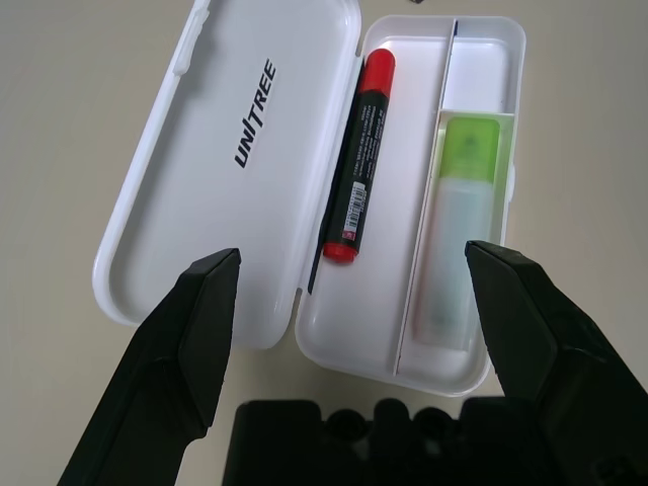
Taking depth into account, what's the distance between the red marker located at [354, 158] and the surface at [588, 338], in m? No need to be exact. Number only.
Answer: 0.15
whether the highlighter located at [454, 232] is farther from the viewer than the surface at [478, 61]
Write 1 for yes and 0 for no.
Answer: 0
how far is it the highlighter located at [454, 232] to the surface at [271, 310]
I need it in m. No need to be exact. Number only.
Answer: 0.09
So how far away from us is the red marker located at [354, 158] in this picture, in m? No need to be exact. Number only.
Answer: 0.20
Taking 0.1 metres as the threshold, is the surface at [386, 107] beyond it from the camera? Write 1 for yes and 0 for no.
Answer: 1
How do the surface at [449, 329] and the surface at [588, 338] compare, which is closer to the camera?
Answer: surface at [588, 338]
